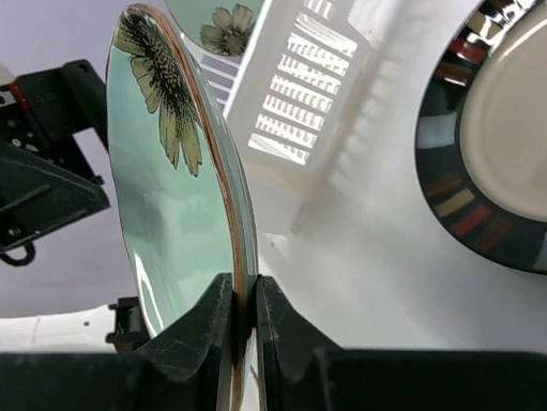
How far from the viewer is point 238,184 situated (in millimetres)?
143

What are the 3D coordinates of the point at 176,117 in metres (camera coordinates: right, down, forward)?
(-0.042, -0.038, 0.180)

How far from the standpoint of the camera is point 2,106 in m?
0.26

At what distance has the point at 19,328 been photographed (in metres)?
0.50

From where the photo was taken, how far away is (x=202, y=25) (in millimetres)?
622

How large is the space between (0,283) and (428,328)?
75.5 centimetres

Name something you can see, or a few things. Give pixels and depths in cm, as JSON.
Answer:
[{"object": "plate", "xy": [175, 181], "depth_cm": 20.1}]

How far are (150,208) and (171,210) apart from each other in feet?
0.07

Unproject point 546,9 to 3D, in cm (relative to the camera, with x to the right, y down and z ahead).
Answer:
(18.1, -13.1, 29.7)

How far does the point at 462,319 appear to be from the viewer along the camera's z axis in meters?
0.30

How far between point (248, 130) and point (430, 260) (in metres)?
0.20

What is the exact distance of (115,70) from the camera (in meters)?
0.21

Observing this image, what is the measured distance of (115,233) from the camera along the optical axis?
2.614ft

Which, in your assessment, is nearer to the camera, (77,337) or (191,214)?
(191,214)

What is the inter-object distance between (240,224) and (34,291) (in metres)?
0.80

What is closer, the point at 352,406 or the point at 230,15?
the point at 352,406

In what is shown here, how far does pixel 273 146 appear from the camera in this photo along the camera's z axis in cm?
43.6

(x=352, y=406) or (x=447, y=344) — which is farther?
(x=447, y=344)
